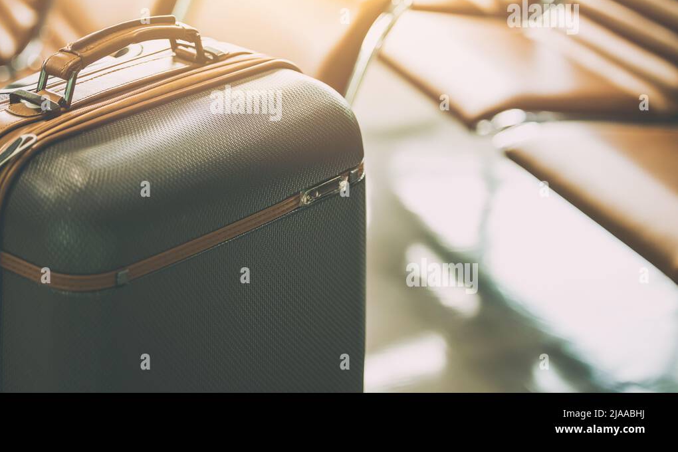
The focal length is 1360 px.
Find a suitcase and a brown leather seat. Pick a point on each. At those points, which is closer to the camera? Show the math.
Suitcase: at (132, 227), depth ≈ 109.8 cm
Brown leather seat: at (511, 71), depth ≈ 182.2 cm
Compare the depths: 109.8 < 182.2
Closer: suitcase
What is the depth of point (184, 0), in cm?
161.2
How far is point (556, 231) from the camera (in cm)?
202.5
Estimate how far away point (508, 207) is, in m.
2.107
